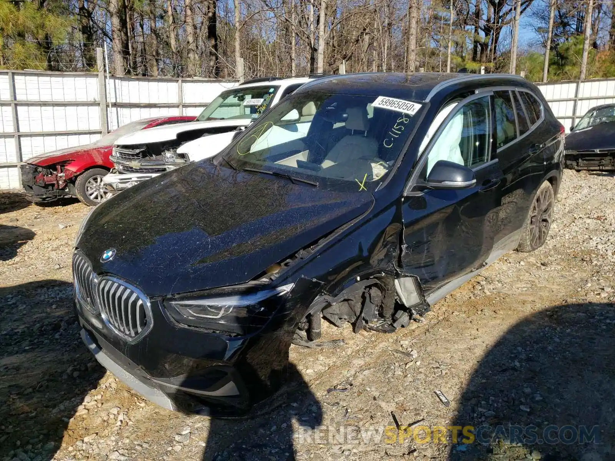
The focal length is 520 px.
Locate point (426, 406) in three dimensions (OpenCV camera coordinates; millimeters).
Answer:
(735, 1089, 3225)

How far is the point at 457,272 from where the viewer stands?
13.3 feet

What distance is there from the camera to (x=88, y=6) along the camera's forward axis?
21.6m

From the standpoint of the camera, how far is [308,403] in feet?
10.6

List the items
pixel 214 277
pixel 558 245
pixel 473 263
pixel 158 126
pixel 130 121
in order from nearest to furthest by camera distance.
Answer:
pixel 214 277 < pixel 473 263 < pixel 558 245 < pixel 158 126 < pixel 130 121

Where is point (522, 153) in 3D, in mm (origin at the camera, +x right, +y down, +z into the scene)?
(1937, -691, 4699)

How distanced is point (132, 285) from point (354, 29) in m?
16.4

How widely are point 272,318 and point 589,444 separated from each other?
1.92 m

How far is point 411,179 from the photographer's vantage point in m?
3.48

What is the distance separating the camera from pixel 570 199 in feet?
27.8

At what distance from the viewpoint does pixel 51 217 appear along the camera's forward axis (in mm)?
8859

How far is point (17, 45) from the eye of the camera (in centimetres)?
1410

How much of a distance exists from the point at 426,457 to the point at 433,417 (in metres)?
0.35

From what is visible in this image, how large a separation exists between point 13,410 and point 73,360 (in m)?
0.58

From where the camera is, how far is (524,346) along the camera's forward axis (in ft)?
12.9

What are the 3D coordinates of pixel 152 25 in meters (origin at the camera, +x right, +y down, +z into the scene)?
(-7.09, -9.34, 23.80)

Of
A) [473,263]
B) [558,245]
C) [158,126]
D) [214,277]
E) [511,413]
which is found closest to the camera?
[214,277]

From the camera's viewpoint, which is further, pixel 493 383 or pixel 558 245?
pixel 558 245

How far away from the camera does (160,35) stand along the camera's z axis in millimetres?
25172

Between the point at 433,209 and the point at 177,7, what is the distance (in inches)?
906

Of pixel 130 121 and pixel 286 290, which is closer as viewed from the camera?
pixel 286 290

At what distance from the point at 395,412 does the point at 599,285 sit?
2.93 meters

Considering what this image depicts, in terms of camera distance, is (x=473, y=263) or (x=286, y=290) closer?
(x=286, y=290)
